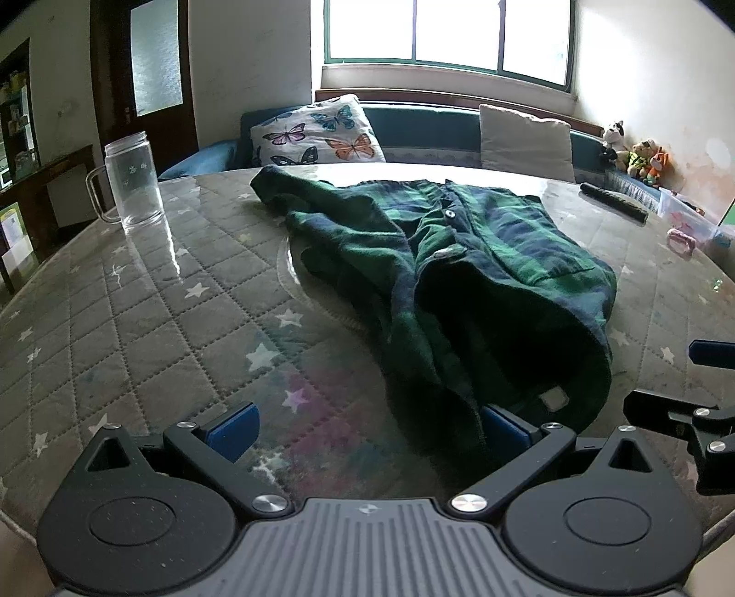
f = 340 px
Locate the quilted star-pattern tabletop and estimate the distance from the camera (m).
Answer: (161, 331), 0.24 meters
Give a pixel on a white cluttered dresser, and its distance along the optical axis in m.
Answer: No white cluttered dresser in this image
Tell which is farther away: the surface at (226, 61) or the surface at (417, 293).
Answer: surface at (226, 61)
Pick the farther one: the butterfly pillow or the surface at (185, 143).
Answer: surface at (185, 143)
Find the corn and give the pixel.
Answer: No corn in view
